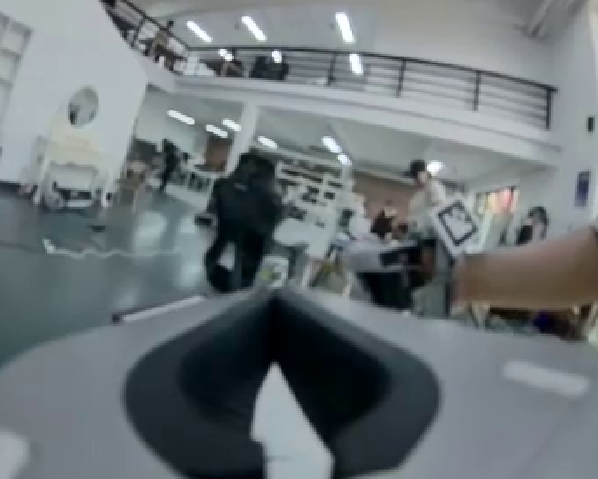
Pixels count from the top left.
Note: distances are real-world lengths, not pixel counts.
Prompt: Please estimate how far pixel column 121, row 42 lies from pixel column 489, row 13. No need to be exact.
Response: 5.9 m.

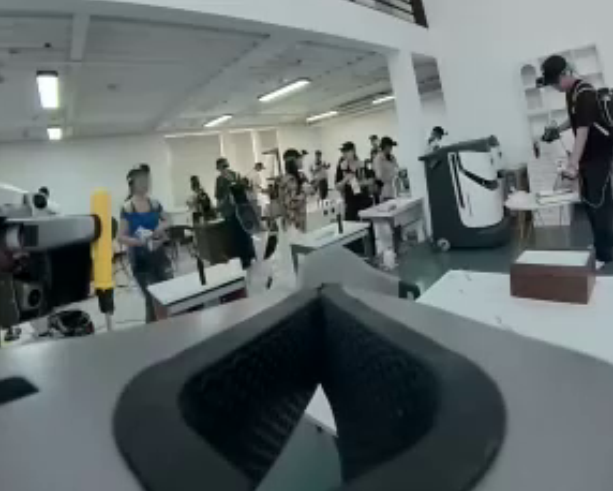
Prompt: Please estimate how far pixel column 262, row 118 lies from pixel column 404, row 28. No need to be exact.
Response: 3.3 m.

